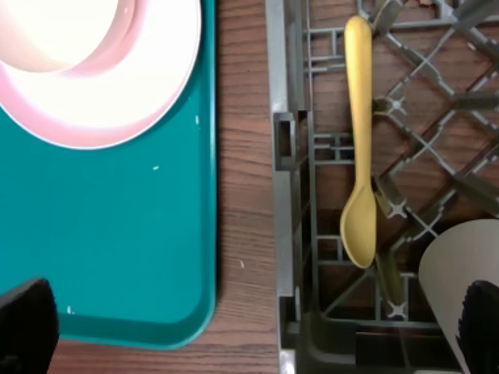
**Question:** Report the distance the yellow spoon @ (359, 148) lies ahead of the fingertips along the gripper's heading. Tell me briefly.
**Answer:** Approx. 16.5 cm.

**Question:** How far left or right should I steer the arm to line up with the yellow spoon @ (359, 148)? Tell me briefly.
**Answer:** Maybe 6.1 cm to the right.

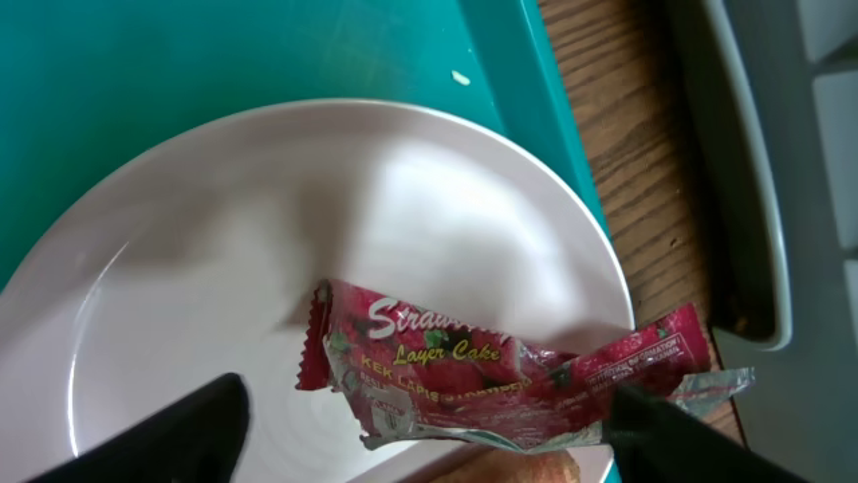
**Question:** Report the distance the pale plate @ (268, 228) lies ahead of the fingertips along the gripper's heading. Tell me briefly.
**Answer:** Approx. 4.5 cm.

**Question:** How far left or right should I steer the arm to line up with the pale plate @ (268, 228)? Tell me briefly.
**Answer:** Maybe 4.6 cm to the left.

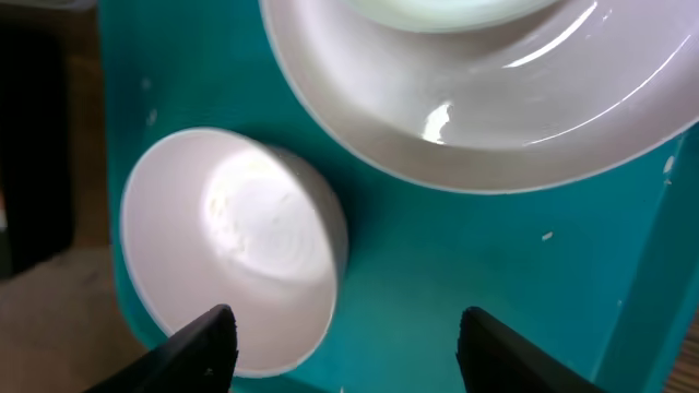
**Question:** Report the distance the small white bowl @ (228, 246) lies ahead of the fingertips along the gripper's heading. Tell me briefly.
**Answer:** Approx. 11.5 cm.

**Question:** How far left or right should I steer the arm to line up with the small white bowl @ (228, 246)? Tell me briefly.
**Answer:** Maybe 7.4 cm to the left.

